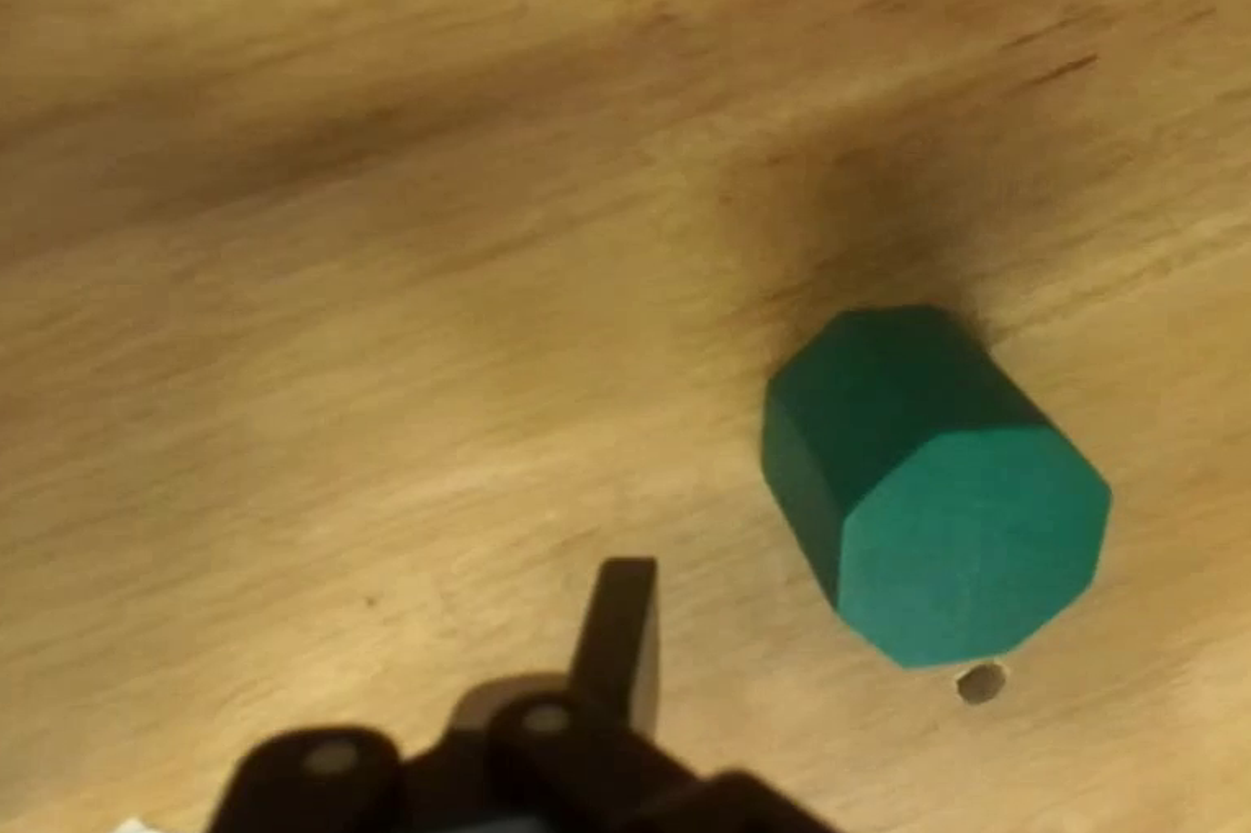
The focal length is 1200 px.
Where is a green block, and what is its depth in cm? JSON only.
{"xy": [937, 493], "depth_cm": 15.0}
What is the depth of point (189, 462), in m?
0.161
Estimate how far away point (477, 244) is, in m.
0.157
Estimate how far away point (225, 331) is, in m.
0.154
